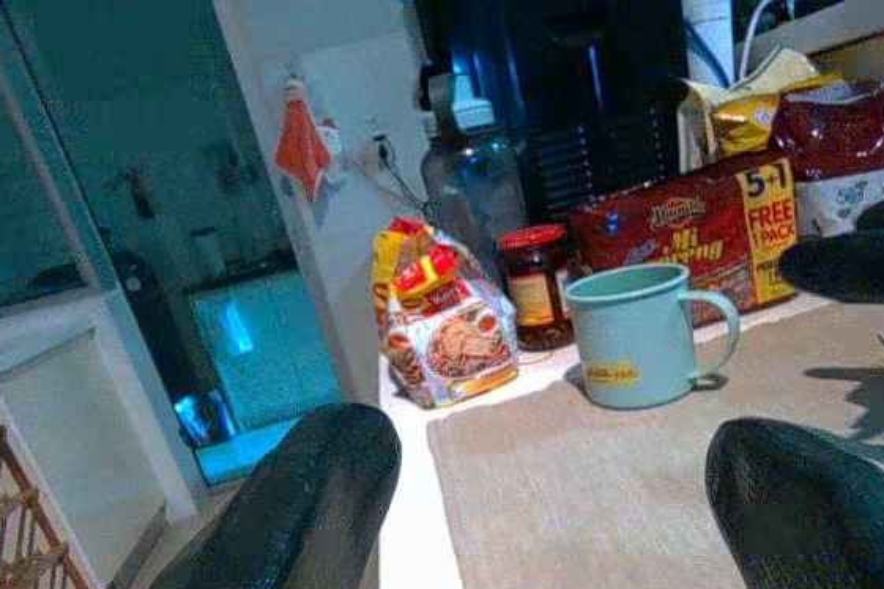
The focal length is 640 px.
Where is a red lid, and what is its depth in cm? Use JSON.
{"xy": [539, 235], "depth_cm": 56.0}
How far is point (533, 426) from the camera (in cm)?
44.2
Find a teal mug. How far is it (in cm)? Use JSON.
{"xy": [629, 311], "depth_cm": 39.9}
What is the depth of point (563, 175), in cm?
69.4
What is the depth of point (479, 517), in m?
0.347
